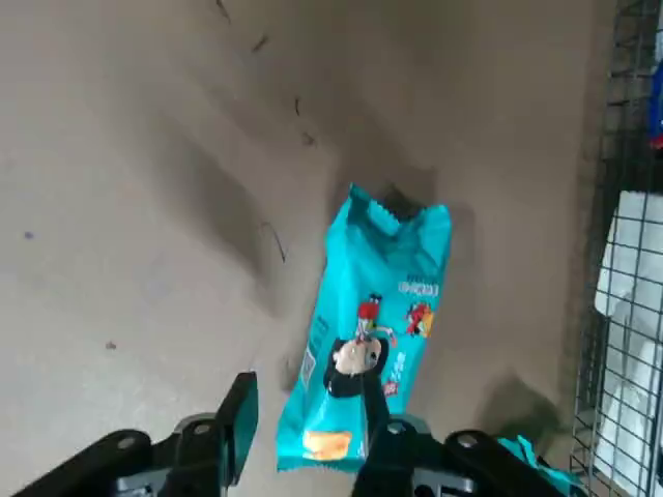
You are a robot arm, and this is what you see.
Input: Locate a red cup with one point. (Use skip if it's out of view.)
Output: skip
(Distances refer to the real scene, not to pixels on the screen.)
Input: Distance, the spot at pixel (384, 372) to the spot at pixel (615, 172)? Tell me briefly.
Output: Straight line: 16.3 cm.
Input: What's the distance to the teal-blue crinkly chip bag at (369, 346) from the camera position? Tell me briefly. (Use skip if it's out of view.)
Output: About 16.5 cm.
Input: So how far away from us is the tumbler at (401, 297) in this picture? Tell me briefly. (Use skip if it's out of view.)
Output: skip
